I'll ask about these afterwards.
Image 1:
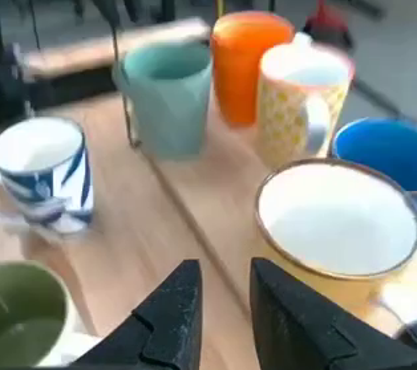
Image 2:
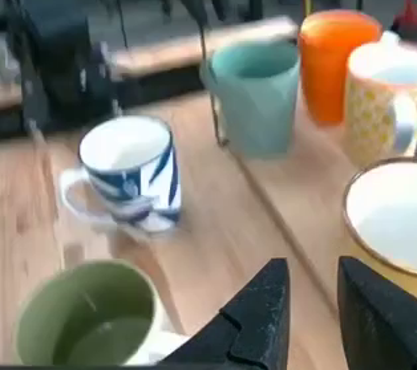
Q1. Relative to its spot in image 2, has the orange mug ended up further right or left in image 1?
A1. Left.

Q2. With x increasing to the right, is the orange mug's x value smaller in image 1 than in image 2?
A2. Yes.

